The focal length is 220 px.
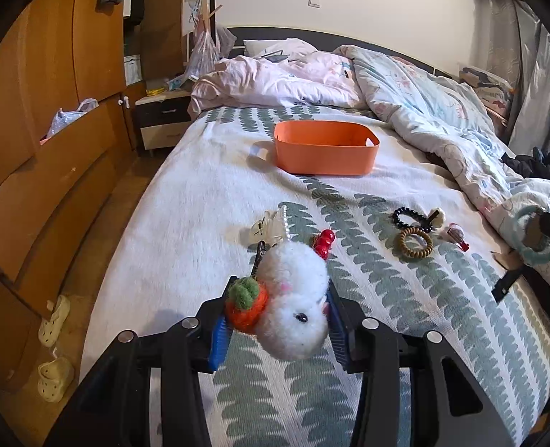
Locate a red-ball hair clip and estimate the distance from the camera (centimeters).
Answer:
(324, 243), 26.3 centimeters

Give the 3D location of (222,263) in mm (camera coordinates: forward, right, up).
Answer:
(244, -60, -45)

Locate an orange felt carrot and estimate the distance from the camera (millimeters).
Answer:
(247, 308), 81 millimeters

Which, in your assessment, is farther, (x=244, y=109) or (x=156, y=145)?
(x=156, y=145)

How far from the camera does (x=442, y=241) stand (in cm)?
26.4

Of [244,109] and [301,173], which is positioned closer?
[301,173]

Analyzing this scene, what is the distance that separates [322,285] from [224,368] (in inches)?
5.25

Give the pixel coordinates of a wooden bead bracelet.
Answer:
[416, 242]

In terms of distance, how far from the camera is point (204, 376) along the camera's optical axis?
5.91 inches

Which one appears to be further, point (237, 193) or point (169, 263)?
point (237, 193)

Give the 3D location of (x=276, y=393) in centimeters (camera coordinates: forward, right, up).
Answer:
(14.7, 0.1, -14.3)

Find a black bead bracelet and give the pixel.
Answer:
[410,220]

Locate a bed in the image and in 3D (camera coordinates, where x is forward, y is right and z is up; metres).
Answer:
[189,193], at (0.340, -0.138, 0.049)

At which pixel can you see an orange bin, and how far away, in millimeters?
(326, 148), 350 millimeters

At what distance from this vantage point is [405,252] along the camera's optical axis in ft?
0.850

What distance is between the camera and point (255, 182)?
1.205ft

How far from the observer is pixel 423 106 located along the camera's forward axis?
0.847 m

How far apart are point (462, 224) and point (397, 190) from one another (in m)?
0.152

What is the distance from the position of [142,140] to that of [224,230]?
1502mm

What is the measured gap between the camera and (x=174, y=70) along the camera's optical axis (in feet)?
3.911

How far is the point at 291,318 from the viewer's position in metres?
0.081

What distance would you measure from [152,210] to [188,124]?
114.1 cm

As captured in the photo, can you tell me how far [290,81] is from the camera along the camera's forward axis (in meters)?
0.707
